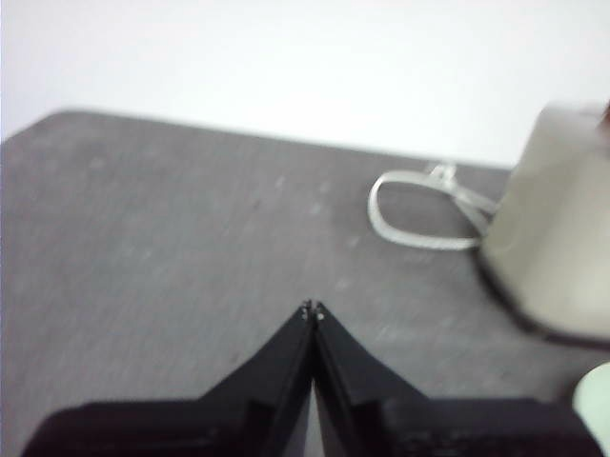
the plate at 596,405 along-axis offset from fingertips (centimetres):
15.1
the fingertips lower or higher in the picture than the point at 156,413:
higher
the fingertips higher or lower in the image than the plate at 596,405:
higher
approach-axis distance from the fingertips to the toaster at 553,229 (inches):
9.2
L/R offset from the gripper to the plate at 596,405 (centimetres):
22.0 to the right
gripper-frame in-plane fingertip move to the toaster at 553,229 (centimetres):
20.6 to the right; 5.9 down
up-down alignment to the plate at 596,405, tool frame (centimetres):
17.3 down
